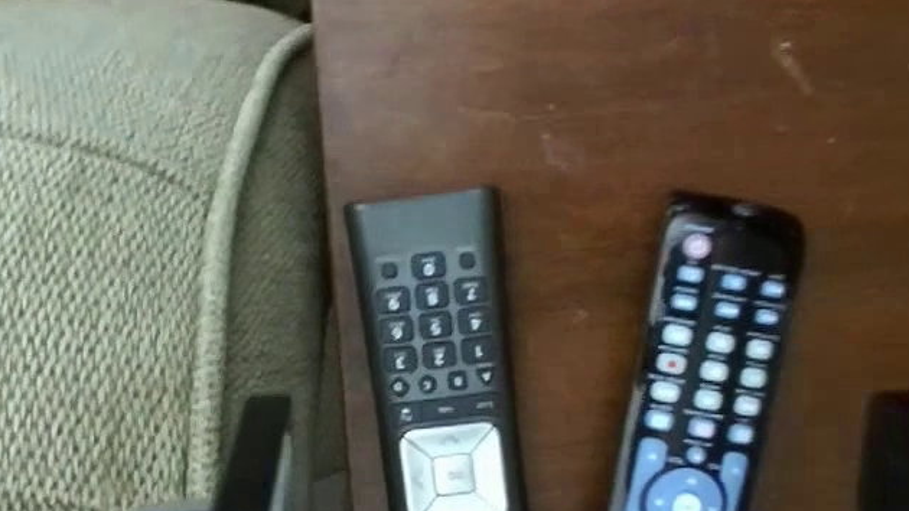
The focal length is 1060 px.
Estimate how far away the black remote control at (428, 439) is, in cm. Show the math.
Real span ≈ 4.5 cm
Opposite edges: (382, 445), (514, 429)
Span in pixels = √((514 − 382)² + (445 − 429)²) = 133 px
Depth = focal length × real span / span in pixels = 1060 × 4.5 / 133 = 35.9 cm
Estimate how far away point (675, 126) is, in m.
0.366
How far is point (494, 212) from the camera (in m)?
0.352
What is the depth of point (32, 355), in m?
0.268
